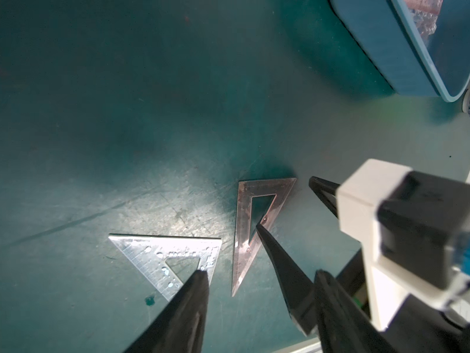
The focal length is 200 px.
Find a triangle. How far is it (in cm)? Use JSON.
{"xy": [146, 250], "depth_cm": 15.4}
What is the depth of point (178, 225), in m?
0.163
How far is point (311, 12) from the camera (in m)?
0.186
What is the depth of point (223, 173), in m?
0.174
